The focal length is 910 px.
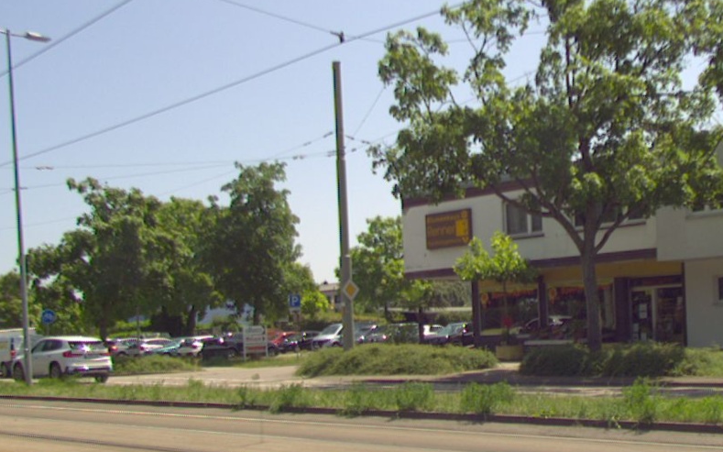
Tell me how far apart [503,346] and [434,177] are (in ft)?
31.2

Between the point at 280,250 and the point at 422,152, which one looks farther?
the point at 280,250

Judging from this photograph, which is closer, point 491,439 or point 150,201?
point 491,439

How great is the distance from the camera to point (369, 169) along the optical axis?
2586cm

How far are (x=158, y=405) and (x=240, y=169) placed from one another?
27945 mm

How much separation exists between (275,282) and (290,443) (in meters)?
33.9

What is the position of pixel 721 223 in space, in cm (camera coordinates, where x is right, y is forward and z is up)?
(1155, 2855, 14)

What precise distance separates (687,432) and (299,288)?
3576 centimetres

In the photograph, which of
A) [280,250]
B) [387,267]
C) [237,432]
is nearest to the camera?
[237,432]

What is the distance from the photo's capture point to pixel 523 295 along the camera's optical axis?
120 ft

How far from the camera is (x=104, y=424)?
669 inches

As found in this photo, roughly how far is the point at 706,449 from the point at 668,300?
1242 inches

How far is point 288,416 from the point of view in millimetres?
16305

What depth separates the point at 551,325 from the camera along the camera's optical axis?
35095 millimetres

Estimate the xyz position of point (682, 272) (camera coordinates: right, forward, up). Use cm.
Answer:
(1143, 3167, -156)

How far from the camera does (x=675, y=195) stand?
73.2 feet

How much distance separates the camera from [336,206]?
105 feet

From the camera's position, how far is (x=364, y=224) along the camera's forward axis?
66.1 metres

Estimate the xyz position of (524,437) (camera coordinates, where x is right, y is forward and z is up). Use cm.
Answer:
(215, 1171, -270)

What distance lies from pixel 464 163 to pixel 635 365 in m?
7.75

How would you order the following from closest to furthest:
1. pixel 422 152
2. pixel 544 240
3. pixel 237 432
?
pixel 237 432, pixel 422 152, pixel 544 240

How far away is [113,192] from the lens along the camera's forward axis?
4652 centimetres

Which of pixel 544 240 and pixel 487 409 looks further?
pixel 544 240
